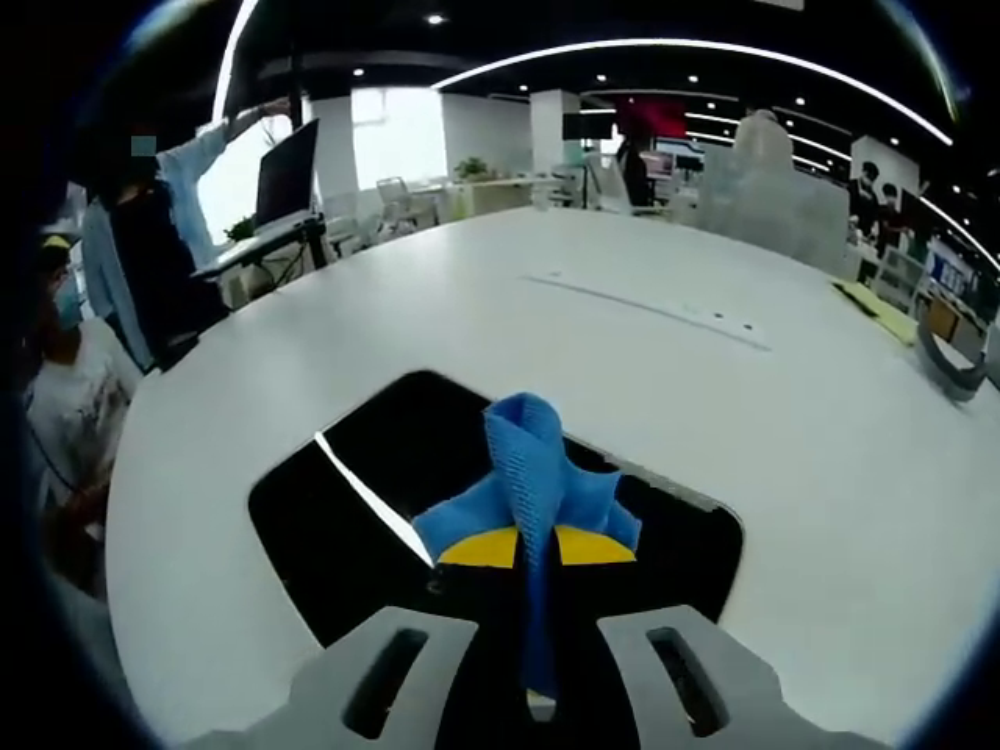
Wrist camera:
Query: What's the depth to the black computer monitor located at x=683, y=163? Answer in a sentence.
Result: Measured from the camera, the black computer monitor located at x=683, y=163 is 486.8 cm away.
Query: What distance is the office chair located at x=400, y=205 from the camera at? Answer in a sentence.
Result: The z-distance from the camera to the office chair located at x=400, y=205 is 343.0 cm.
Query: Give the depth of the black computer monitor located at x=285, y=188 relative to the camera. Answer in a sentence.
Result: Measured from the camera, the black computer monitor located at x=285, y=188 is 53.3 cm away.
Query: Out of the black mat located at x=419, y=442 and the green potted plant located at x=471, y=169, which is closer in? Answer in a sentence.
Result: Checking the black mat located at x=419, y=442 against the green potted plant located at x=471, y=169, the one with less depth is the black mat.
